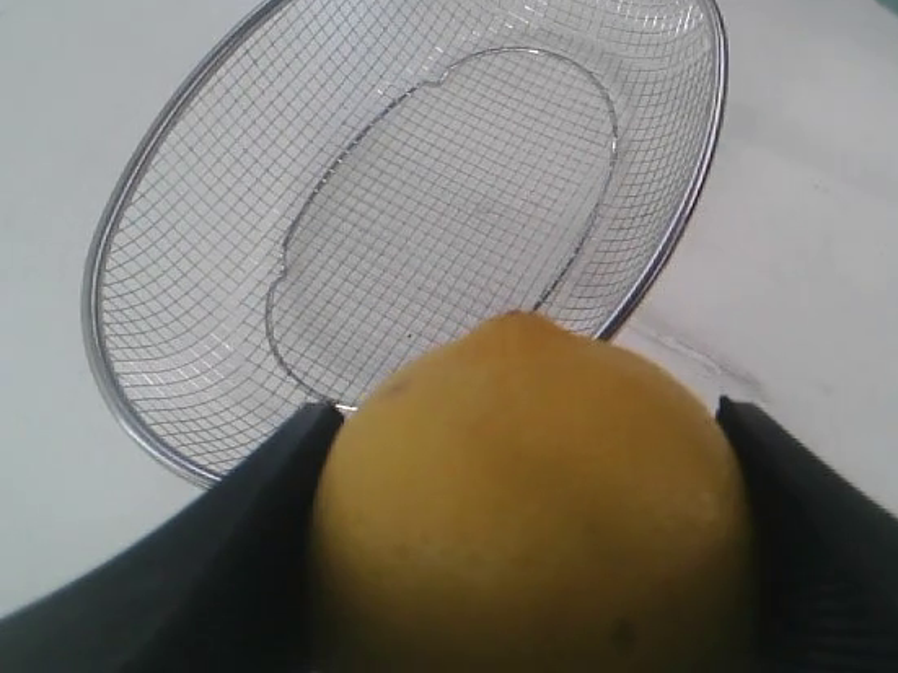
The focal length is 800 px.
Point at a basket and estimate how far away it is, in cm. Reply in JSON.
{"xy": [163, 184], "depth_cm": 33.4}
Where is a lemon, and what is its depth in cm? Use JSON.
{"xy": [530, 502], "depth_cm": 8.4}
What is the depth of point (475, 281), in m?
0.359
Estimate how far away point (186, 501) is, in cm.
31.8
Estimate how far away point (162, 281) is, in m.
0.322
